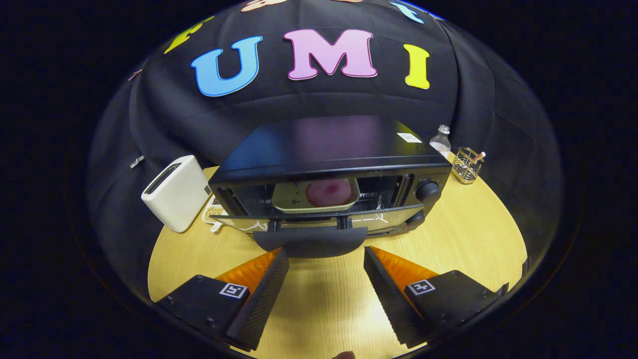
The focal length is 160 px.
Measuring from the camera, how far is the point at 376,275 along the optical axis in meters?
0.104

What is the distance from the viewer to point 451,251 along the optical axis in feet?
0.699

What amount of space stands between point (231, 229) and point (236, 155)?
0.692ft

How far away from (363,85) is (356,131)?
0.522 meters

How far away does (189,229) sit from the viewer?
313 millimetres

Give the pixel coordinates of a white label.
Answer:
(408,137)

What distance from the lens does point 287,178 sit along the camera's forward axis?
0.158 metres

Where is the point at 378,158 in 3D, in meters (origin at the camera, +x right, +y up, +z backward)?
(0.059, 0.035, -0.168)

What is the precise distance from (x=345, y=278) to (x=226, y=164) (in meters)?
0.261

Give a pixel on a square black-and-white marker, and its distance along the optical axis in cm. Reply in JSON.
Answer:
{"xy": [234, 290], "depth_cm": 6.3}

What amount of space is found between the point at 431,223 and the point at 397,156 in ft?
0.718

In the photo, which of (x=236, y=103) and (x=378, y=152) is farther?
(x=236, y=103)

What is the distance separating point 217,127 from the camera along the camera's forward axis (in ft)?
1.915

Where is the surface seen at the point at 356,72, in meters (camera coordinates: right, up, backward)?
(0.134, 0.542, -0.511)

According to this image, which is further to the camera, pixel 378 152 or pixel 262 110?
pixel 262 110

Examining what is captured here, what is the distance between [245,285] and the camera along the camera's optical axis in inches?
3.02

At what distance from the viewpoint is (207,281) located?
0.063 meters

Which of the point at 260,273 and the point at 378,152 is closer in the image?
the point at 260,273

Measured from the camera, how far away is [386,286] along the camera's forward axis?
8.1 cm

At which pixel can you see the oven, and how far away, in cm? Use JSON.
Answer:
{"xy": [324, 149], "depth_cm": 19.1}
